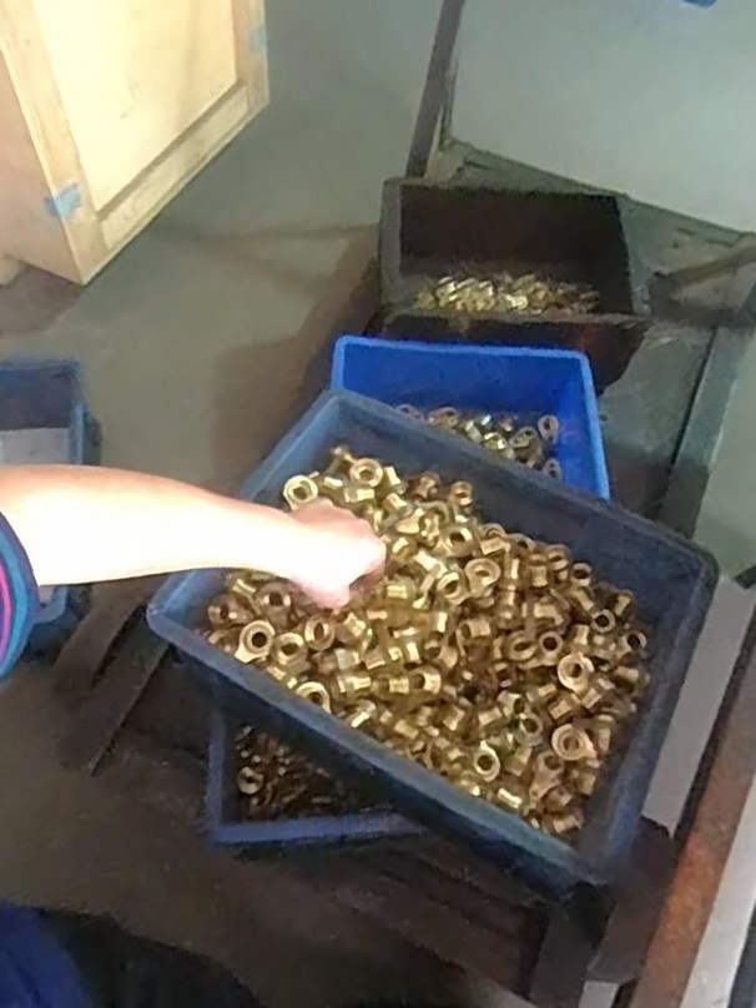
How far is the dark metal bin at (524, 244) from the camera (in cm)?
110.9
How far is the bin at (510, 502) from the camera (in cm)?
68.9
